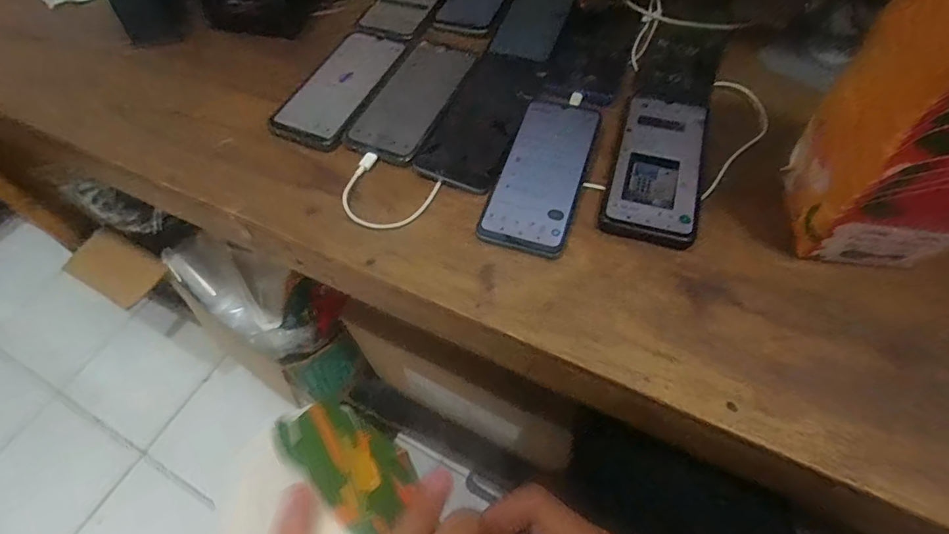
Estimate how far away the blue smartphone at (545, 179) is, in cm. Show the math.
Edge pixels: (558, 104), (516, 249)
Real size across the view: about 13.7 cm
Size in pixels = sqrt((558 - 516)^2 + (249 - 104)^2) = 151 px
Focal length: about 490 px
Depth = focal length * real size / size in pixels = 490 * 13.7 / 151 = 44.5 cm
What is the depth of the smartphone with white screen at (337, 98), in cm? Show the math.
Edge pixels: (388, 39), (295, 140)
Real size across the view: about 14.6 cm
Size in pixels = sqrt((388 - 295)^2 + (140 - 39)^2) = 137 px
Depth = focal length * real size / size in pixels = 490 * 14.6 / 137 = 52.2 cm
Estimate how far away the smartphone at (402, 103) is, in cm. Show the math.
Edge pixels: (445, 47), (374, 152)
Real size across the view: about 13.1 cm
Size in pixels = sqrt((445 - 374)^2 + (152 - 47)^2) = 127 px
Depth = focal length * real size / size in pixels = 490 * 13.1 / 127 = 50.5 cm
